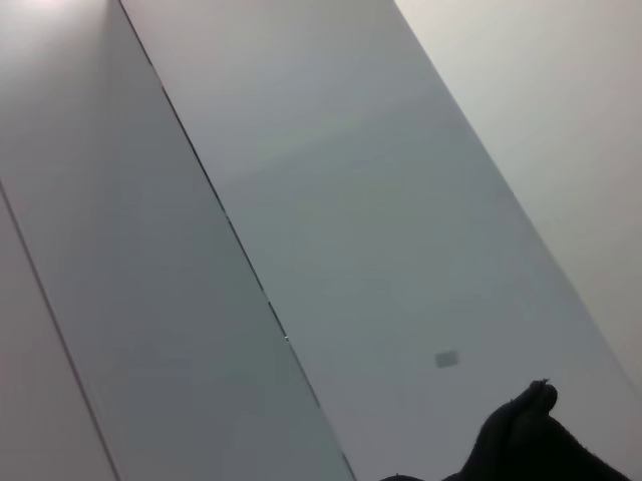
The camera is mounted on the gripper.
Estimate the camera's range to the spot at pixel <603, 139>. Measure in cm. 132.2 cm.
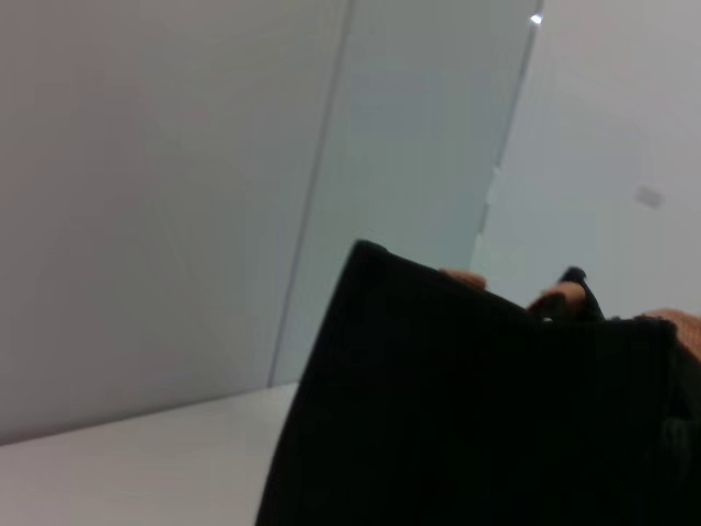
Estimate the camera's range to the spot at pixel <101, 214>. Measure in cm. 46.5 cm.
